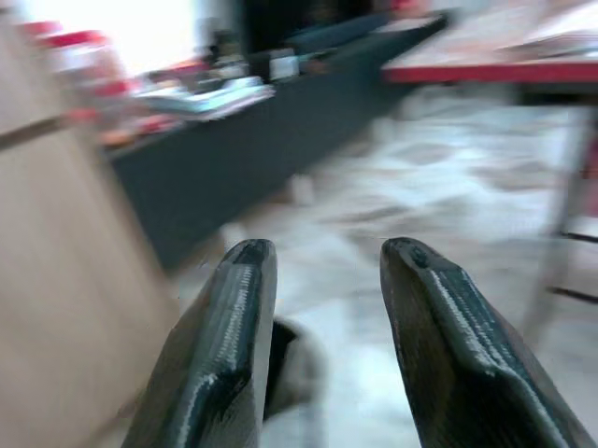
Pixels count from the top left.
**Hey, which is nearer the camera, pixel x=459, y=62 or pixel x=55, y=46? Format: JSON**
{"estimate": "pixel x=459, y=62"}

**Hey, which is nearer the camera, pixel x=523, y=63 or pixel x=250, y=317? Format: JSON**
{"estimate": "pixel x=250, y=317"}

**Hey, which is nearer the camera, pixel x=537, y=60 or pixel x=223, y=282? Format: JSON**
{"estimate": "pixel x=223, y=282"}

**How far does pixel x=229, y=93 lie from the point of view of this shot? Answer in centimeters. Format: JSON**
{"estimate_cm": 98.8}

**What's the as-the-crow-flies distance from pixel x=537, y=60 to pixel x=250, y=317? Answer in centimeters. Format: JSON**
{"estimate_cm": 45.0}

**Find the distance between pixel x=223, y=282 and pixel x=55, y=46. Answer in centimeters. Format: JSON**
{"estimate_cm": 97.0}

